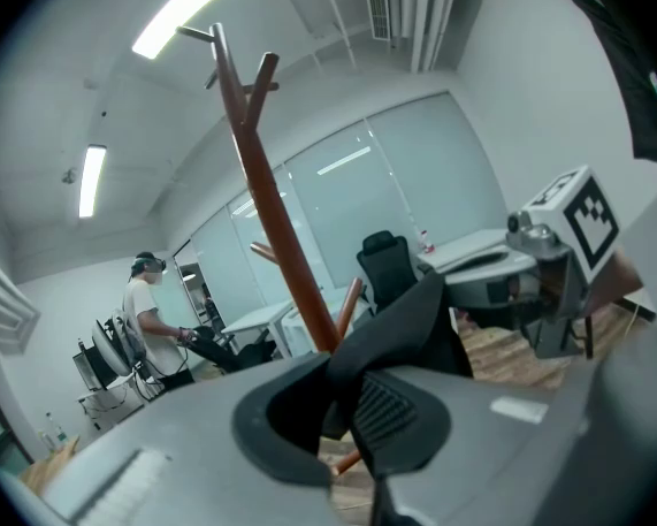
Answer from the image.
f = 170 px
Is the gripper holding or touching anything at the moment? It isn't clear from this view that the gripper is holding anything, though its dark jaws are in front of a wooden stand.
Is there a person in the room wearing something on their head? Yes, a person on the left is wearing a dark headset or similar headgear.
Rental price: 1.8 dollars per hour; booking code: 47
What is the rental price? 1.8 dollars per hour
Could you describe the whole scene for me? This is a tilted, wide-angle view of an office-like room with white walls, frosted glass panels and bright ceiling lights. A brown wooden stand with short branches rises through the middle, with desks and a black office chair behind it. A person in a white top stands on the left, and a white cube with a black-and-white square marker is on the right.
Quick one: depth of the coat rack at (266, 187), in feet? 0.6 ft
